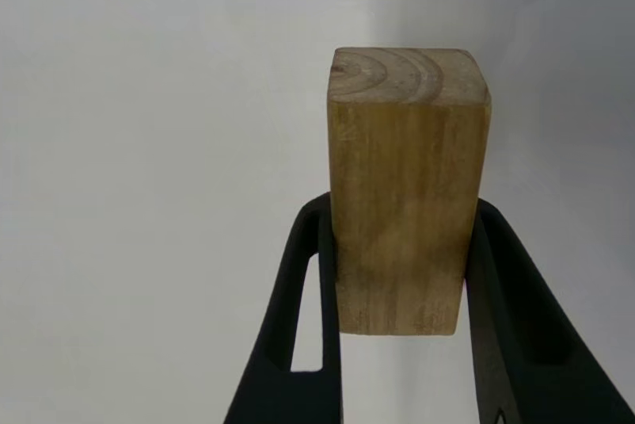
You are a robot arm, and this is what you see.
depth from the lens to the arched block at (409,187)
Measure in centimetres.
The depth is 9.9 cm.

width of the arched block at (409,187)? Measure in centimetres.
2.9 cm, roughly.

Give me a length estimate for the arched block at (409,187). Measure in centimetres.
6.4 cm, roughly.

